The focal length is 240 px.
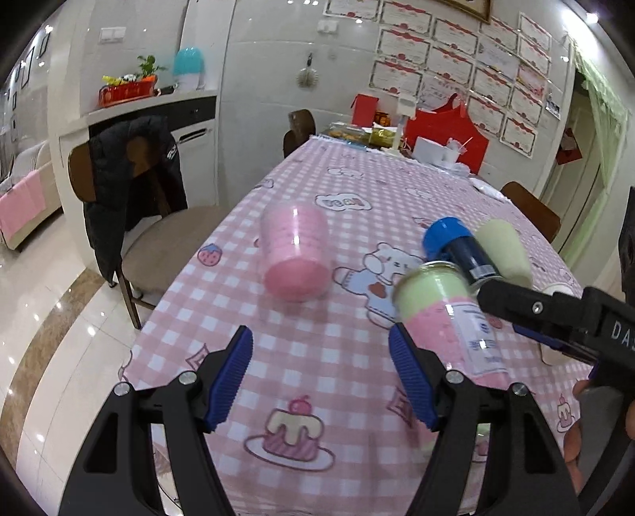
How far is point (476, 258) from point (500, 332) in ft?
0.33

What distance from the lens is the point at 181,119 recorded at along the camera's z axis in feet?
2.94

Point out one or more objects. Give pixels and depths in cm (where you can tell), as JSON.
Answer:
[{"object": "pink cup", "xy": [295, 254], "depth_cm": 17.6}, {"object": "black jacket", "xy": [131, 186]}, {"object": "pink checked tablecloth", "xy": [318, 345], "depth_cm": 18.0}, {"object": "jar", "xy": [449, 317], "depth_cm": 13.7}]

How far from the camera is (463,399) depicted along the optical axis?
5.7 centimetres

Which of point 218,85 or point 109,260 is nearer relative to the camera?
point 109,260

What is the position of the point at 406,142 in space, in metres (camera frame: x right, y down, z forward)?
(0.418, -0.586, 1.010)

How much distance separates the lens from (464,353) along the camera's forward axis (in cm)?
11.6

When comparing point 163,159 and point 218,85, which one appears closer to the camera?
point 163,159

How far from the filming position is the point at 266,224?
8.09 inches

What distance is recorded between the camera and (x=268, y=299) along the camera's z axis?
0.673 feet

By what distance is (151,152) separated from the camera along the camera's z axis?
2.121ft

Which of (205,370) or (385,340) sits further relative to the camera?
(385,340)

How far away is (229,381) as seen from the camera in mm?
78

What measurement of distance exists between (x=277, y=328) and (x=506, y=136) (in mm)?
1584

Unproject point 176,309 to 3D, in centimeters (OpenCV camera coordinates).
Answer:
(-11.8, 3.7, 17.6)

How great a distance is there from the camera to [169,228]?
76.1 centimetres

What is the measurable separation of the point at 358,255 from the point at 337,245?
1.06 inches

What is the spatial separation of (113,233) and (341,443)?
2.681 feet
